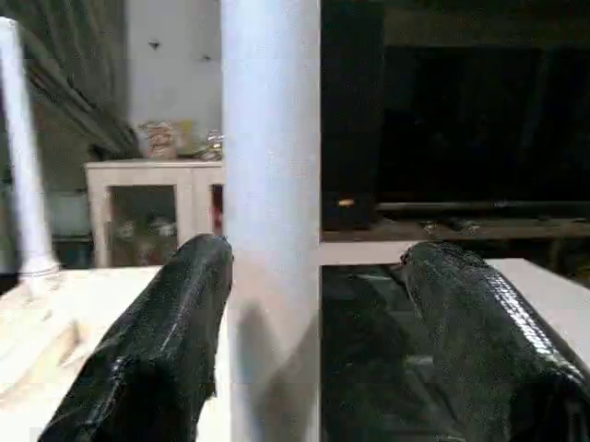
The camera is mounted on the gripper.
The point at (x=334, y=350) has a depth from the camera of 40.7 cm.
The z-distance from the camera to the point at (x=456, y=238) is 126.8 cm.
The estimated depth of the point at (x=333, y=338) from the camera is 43.1 cm.
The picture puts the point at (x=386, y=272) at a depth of 65.2 cm.
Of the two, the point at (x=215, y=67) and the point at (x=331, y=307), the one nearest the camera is the point at (x=331, y=307).
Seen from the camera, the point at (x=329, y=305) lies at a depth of 51.9 cm.
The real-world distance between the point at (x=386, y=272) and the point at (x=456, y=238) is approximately 73.5 cm.
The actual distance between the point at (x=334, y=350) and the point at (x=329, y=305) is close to 11.6 cm.
